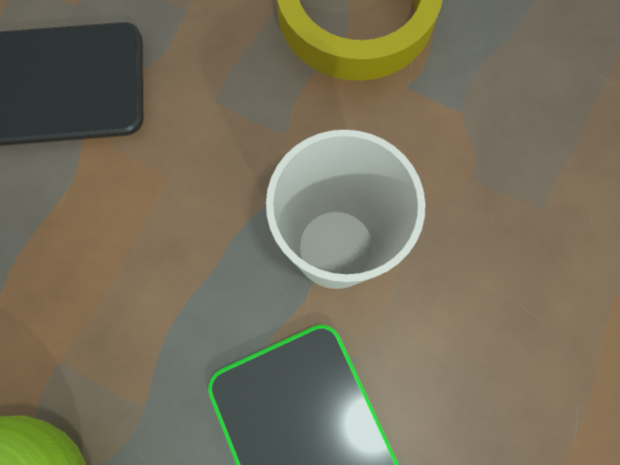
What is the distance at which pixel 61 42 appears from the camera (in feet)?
1.107

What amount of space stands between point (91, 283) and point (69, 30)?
0.522 feet

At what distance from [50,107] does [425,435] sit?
0.285 metres

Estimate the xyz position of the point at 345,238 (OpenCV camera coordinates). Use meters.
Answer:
(0.020, 0.004, 0.311)

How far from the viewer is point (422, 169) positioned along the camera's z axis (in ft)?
1.069

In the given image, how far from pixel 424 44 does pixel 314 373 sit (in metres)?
0.210

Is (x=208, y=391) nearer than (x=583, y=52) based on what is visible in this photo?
Yes

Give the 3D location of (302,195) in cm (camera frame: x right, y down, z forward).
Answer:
(-0.4, -1.9, 27.5)

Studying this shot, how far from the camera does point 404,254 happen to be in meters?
0.225

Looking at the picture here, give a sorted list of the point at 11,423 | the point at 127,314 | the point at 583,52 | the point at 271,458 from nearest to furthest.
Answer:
the point at 11,423, the point at 271,458, the point at 127,314, the point at 583,52

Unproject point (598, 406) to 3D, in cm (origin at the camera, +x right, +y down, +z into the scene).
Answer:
(15.4, 9.3, 29.2)

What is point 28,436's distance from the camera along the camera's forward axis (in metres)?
0.241

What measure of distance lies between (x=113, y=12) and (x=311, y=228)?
193 mm

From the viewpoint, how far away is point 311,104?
1.103 feet

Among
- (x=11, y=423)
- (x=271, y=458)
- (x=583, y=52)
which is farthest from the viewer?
(x=583, y=52)

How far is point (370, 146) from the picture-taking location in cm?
24.1

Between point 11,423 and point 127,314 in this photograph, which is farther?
point 127,314

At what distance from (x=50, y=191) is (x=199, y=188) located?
0.087 metres

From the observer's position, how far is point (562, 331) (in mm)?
302

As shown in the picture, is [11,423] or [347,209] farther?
[347,209]

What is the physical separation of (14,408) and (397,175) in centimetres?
23.5

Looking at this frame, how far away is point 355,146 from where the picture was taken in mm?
245

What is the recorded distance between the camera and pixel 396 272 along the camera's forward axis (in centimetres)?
31.0
